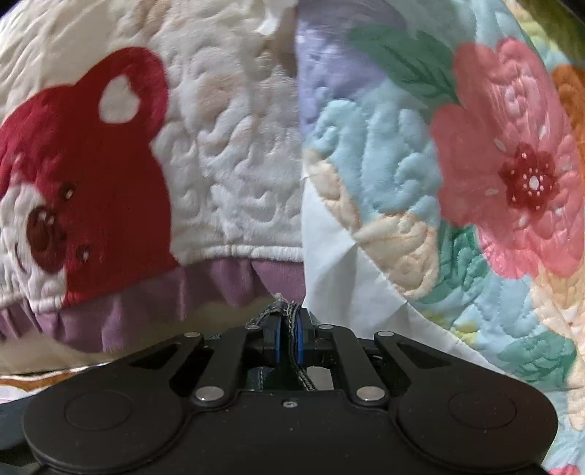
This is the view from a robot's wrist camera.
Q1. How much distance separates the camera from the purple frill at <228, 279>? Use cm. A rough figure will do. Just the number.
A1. 23

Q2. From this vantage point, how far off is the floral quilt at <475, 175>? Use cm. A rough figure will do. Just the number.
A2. 13

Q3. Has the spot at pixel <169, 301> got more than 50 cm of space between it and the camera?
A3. no

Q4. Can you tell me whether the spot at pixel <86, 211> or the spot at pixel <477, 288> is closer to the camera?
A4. spot at pixel <477, 288>

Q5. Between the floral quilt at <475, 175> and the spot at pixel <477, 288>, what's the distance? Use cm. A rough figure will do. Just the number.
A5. 7

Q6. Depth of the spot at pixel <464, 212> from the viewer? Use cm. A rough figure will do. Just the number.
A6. 13

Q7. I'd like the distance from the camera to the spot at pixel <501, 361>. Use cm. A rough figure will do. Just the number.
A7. 12

